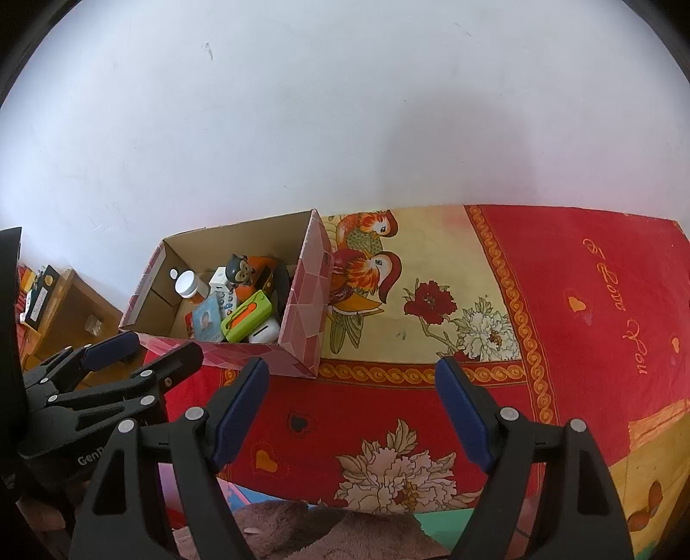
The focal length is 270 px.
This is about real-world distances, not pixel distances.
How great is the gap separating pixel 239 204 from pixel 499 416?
442 mm

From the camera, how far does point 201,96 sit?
244mm

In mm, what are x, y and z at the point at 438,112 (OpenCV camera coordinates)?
(110, -213, 257)

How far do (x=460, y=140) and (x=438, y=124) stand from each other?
0.037 meters

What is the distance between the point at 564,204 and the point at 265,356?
1.587 feet

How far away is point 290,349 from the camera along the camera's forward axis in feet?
0.693

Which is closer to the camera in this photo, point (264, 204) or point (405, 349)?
point (405, 349)

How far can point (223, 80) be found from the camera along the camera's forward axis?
23.0 cm

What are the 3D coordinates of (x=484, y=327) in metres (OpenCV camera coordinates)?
(0.148, 0.043, 0.257)

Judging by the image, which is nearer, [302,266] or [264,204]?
[302,266]

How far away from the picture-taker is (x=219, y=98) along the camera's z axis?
0.251 meters

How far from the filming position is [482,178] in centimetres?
32.0

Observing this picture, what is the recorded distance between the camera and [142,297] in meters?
0.309

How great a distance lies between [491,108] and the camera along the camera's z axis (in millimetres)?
233

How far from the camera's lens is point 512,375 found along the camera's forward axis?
21.9cm

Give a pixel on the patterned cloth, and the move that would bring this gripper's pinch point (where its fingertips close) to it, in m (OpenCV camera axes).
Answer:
(560, 302), offset (0.255, -0.019, 0.112)

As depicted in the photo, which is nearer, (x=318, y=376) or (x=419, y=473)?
(x=419, y=473)

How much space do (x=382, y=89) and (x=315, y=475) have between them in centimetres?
42.4
